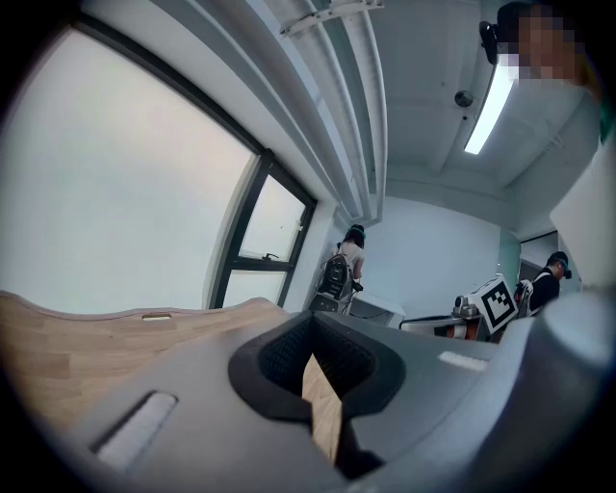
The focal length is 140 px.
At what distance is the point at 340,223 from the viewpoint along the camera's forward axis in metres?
2.103

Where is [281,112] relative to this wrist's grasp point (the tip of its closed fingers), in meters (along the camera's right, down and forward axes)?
(-0.170, -0.797, 0.551)

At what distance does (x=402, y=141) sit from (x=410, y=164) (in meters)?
0.617

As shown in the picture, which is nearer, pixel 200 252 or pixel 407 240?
pixel 200 252

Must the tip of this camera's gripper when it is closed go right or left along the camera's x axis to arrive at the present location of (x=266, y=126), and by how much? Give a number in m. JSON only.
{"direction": "left", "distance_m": 0.268}

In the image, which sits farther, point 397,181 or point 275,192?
point 397,181

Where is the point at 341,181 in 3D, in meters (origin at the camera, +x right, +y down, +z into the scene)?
(0.357, -0.691, 1.569)

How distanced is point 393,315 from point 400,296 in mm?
402

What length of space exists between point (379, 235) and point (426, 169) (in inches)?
63.87

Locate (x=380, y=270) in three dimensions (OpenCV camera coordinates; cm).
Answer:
(114.5, 45.4, 219.9)

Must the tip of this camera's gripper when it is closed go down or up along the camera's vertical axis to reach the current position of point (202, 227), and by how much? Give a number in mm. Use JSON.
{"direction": "up", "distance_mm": 146}

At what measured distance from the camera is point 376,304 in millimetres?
1671

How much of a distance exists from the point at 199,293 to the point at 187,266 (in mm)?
246

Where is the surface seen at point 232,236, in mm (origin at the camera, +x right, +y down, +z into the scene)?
(-530, -39, 929)

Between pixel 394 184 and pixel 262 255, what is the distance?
2552 mm

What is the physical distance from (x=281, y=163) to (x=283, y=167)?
4.8 centimetres

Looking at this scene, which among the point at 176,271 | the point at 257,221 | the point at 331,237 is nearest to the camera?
the point at 176,271

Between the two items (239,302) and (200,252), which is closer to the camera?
(200,252)

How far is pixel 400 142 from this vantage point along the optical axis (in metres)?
1.903

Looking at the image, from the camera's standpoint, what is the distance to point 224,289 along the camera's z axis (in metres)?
0.954

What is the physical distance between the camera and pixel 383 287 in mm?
2124

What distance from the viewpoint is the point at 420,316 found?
5.835ft

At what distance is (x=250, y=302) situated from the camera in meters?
0.839

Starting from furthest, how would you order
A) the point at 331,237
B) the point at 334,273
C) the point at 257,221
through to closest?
the point at 331,237 > the point at 334,273 > the point at 257,221

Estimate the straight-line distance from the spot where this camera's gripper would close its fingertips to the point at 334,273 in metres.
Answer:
1.337

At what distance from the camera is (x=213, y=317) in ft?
1.799

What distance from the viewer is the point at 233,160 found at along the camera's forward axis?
85.8 cm
